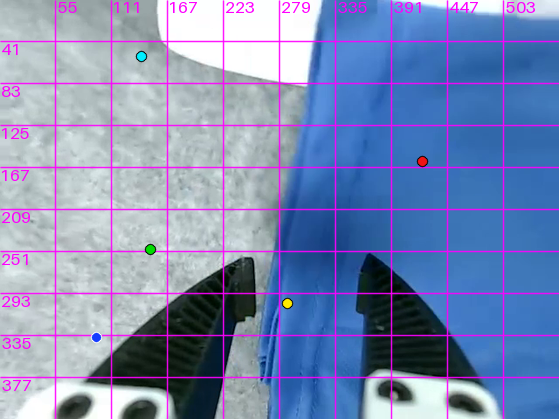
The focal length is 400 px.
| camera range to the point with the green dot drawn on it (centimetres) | 14.3 |
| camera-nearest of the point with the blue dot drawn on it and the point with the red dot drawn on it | point with the red dot drawn on it |
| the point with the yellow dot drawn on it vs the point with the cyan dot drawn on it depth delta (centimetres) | 3.1 |
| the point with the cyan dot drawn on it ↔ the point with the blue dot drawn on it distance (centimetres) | 11.1 |
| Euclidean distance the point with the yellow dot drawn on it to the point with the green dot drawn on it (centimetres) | 5.4 |
